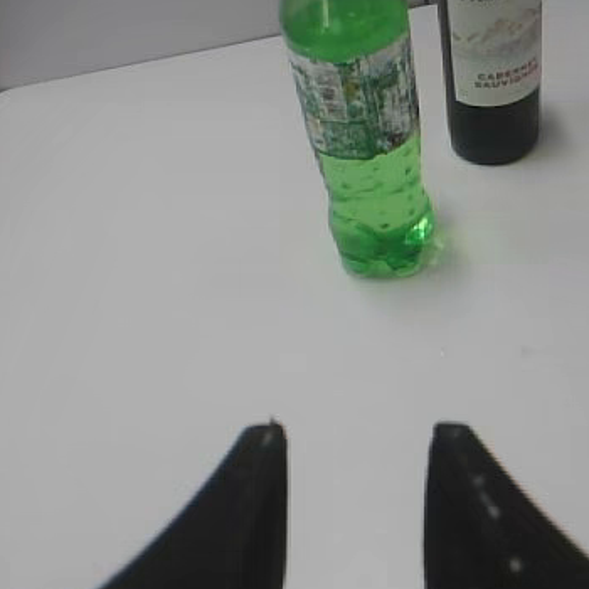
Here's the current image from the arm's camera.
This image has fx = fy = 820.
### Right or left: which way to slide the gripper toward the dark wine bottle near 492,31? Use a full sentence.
Relative to the end effector, the dark wine bottle near 492,31 falls on the right.

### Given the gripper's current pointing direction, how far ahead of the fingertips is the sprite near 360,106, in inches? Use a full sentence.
Measured along the approach axis, the fingertips are short of the sprite near 360,106 by 12.0 inches.

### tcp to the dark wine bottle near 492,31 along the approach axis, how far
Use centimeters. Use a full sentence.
To be level with the dark wine bottle near 492,31, the gripper must still advance 39.4 centimeters.

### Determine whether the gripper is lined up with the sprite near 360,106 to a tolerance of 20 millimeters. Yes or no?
yes

